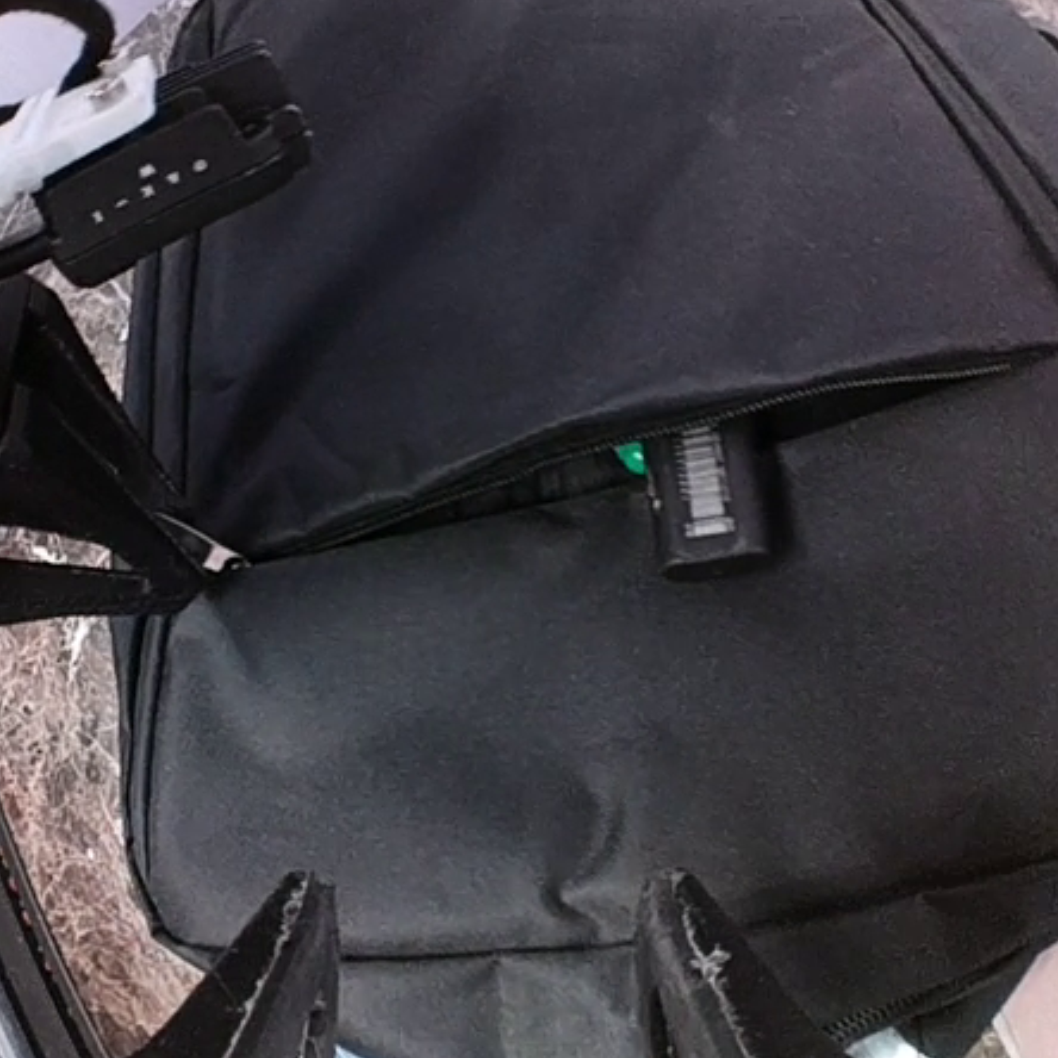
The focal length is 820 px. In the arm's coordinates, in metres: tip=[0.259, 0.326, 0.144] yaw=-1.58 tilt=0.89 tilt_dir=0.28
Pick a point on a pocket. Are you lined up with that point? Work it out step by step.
Pocket: pixel (530, 482)
Where the gripper would land if lowered vertically: (602, 871)
Error right in the picture ~ -0.014 m
Error up in the picture ~ 0.090 m
Picture right, in the arm's axes = (cos(yaw), sin(yaw)) = (cos(-1.58), sin(-1.58)) = (-0.009, -1.000)
Picture up, in the arm's axes = (-sin(yaw), cos(yaw)) = (1.000, -0.009)
Move = error right * picture right + error up * picture up = -0.014 * (-0.009, -1.000) + 0.090 * (1.000, -0.009) = (0.090, 0.013) m
Goal = tip + move = (0.259, 0.326) + (0.090, 0.013) = (0.349, 0.339) m
Distance to move = sqrt(0.090**2 + 0.013**2) = 0.091 m
Lined up (within 0.02 m)? 0.091 >= 0.02, so no
